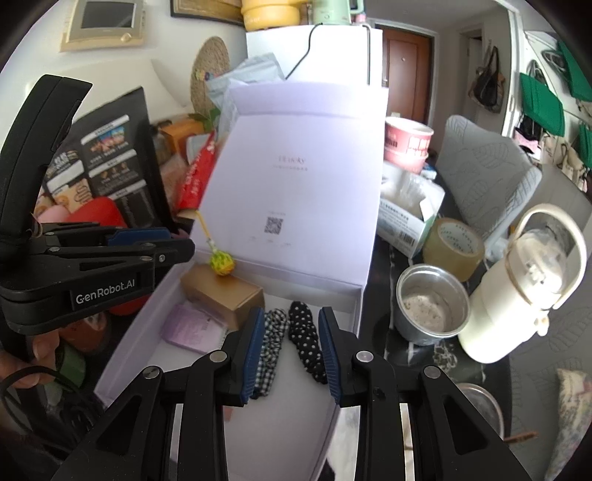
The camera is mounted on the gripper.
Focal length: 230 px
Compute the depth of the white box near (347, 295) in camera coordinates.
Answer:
23.8 centimeters
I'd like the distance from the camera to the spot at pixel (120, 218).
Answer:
22.5 centimeters
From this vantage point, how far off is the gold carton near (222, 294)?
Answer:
22.3 centimeters
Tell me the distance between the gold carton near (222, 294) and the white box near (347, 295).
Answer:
13.2 centimeters
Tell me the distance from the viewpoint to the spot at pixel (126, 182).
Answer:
25.2 centimeters
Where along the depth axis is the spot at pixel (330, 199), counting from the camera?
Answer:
24.6 centimeters
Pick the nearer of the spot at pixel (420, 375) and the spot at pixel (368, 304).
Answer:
the spot at pixel (420, 375)
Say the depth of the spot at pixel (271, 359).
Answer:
20.6 centimeters
